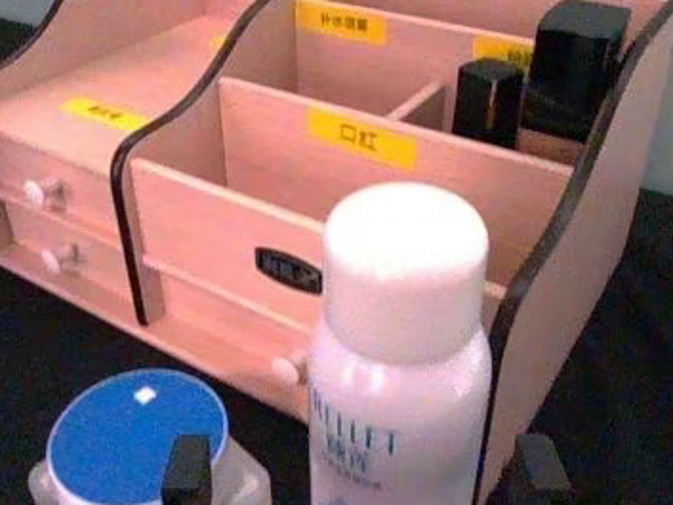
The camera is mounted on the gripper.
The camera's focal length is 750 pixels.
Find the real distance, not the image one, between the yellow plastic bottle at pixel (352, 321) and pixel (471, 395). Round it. Not in view.
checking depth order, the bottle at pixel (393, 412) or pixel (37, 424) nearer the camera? The bottle at pixel (393, 412).
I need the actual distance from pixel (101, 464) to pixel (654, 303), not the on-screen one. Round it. 0.26 metres.
